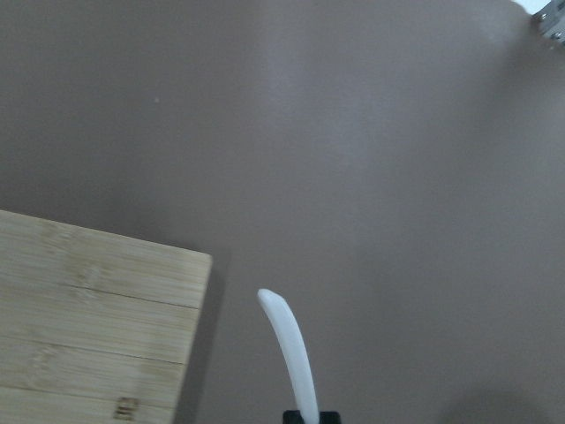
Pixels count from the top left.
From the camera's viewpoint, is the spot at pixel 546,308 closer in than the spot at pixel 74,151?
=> No.
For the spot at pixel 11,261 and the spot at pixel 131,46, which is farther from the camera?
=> The farther one is the spot at pixel 131,46.
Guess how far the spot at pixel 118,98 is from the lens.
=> It's roughly 279 mm from the lens.
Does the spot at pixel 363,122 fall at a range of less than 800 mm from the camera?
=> Yes.
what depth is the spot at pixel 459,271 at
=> Around 324 mm.
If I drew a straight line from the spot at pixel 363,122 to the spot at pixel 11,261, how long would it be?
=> The distance is about 263 mm.
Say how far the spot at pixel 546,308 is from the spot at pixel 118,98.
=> My estimate is 371 mm.
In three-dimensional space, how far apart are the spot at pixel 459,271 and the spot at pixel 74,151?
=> approx 291 mm
